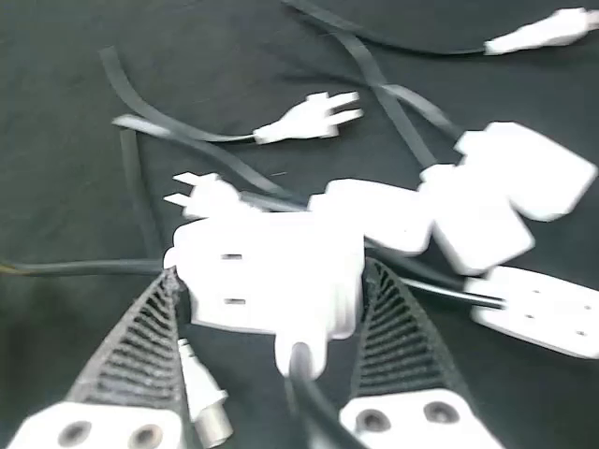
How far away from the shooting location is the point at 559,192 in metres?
0.200

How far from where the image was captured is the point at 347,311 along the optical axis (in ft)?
0.394

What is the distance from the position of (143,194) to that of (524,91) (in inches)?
8.90

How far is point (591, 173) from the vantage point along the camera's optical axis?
0.220 meters

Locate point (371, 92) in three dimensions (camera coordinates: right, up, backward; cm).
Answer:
(4.5, 7.4, -24.9)

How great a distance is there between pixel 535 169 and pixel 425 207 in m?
0.054

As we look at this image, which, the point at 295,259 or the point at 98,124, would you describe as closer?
the point at 295,259

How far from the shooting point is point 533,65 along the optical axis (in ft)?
0.780

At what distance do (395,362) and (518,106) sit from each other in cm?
19.8

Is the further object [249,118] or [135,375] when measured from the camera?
[249,118]

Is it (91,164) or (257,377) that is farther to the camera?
(91,164)

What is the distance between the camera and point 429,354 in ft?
0.295

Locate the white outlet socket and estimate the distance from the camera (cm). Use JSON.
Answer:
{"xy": [272, 275], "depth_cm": 12.0}

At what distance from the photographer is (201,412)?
21.7cm

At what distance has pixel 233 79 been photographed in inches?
10.48

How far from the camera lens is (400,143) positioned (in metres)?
0.239

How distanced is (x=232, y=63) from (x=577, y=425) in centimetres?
26.7

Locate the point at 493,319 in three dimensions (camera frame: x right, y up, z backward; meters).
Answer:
(0.093, -0.047, -0.198)
